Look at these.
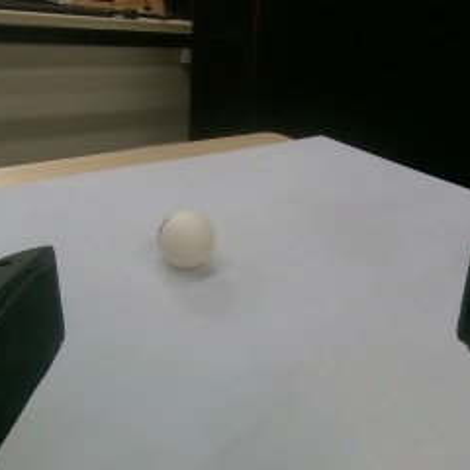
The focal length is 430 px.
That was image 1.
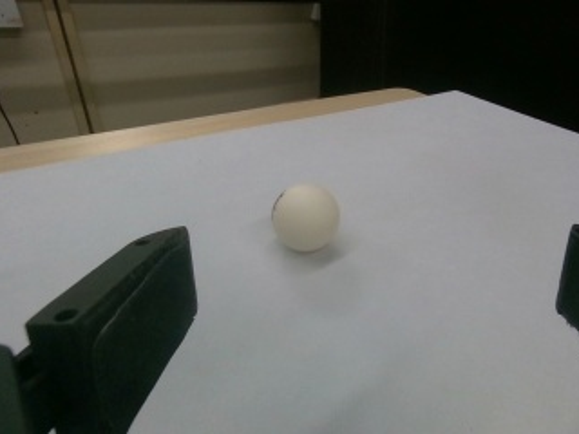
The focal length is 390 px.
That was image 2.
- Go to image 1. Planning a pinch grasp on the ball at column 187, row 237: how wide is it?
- 3.8 centimeters
